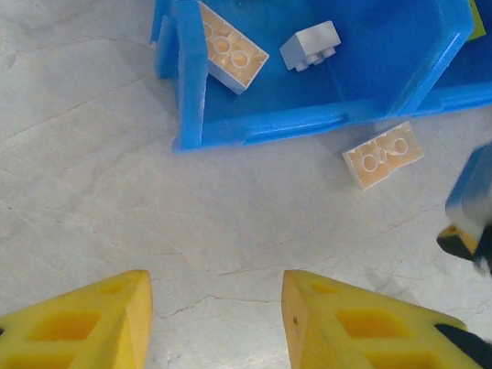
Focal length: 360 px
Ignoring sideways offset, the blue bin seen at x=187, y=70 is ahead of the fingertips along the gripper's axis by 0.09 metres.
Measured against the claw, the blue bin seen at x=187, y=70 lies left.
